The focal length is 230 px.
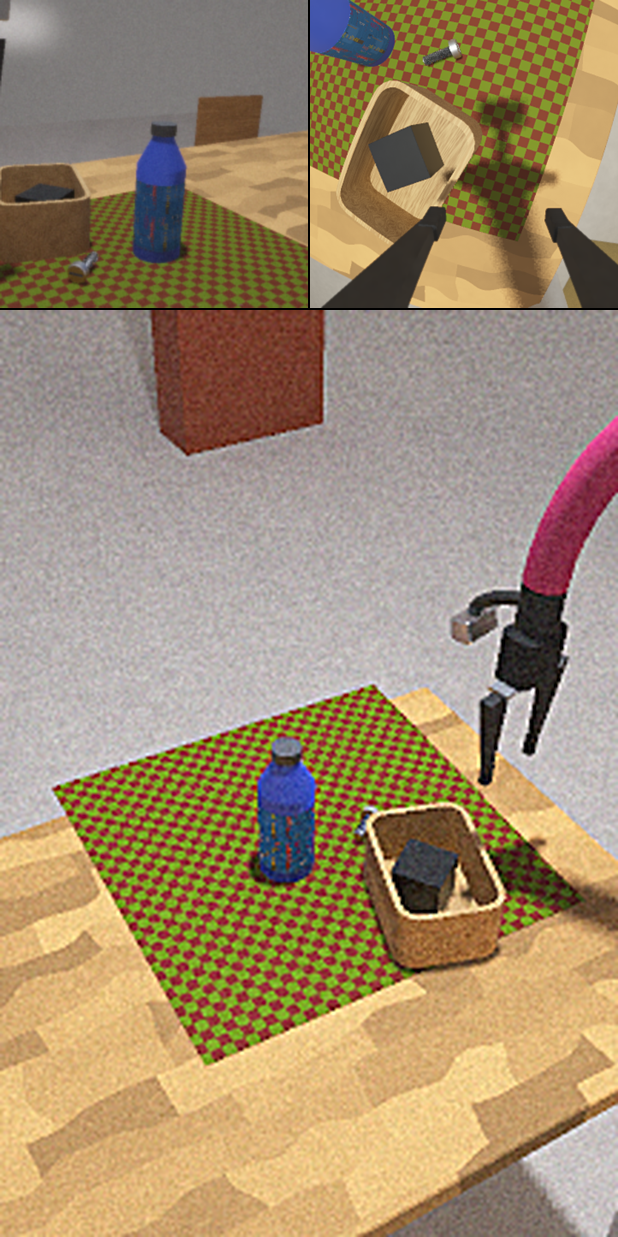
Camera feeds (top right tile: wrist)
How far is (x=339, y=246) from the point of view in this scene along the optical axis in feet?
1.111

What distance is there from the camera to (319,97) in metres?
0.292

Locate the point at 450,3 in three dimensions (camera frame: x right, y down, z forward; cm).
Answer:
(-2.3, -18.3, 23.8)

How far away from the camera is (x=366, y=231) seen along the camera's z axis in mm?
319

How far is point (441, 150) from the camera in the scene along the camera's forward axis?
270 mm

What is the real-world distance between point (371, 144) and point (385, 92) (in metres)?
0.056

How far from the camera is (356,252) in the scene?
33.4 centimetres

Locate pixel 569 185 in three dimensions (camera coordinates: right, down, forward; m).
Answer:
(0.128, 0.039, 0.255)

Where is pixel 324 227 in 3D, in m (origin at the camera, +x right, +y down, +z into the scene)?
(-0.249, 0.123, 0.337)

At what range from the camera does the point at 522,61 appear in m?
0.238

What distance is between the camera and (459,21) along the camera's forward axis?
0.241 metres

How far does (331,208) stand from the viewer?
1.066ft

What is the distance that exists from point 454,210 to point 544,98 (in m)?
0.175

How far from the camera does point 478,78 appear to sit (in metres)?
0.250

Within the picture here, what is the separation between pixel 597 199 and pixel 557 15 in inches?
40.48

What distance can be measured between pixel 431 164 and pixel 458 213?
87 millimetres

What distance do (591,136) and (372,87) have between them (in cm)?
27.9
